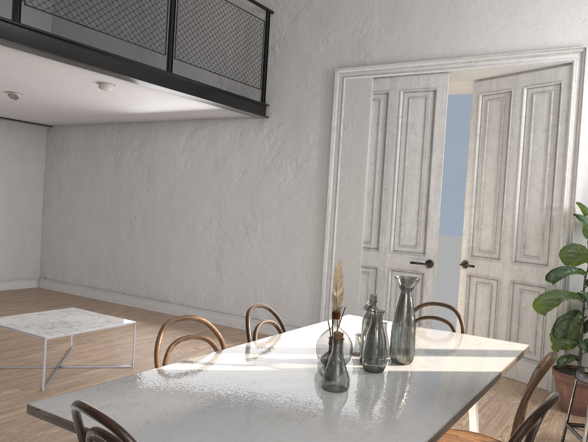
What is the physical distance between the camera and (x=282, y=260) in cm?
630

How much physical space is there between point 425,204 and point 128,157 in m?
4.22

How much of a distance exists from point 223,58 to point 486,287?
4007 mm

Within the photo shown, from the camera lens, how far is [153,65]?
7444 mm

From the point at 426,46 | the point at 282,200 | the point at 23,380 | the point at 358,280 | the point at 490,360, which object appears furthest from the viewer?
the point at 282,200

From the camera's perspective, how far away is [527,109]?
16.8ft

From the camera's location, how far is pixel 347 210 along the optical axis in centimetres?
587

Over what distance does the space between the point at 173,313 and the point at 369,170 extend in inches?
125

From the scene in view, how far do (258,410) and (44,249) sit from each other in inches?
306

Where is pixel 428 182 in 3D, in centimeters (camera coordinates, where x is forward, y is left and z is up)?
(544, -130, 37)

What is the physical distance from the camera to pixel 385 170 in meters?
5.67

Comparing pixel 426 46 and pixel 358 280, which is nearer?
pixel 426 46

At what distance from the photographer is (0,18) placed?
3.79 metres

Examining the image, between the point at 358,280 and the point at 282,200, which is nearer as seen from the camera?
the point at 358,280

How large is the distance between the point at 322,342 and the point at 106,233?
6.19 m

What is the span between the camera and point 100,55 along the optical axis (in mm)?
4526

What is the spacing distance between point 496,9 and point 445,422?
437 cm

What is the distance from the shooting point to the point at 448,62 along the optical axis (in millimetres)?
5293

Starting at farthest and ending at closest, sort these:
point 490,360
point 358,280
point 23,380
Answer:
1. point 358,280
2. point 23,380
3. point 490,360

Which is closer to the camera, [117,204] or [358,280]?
[358,280]

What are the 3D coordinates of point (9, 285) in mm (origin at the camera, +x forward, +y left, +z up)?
(8304, 4159, -948)

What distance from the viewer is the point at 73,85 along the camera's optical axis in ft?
17.4

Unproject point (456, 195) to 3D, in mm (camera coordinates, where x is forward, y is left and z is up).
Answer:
(45915, -13286, 2080)
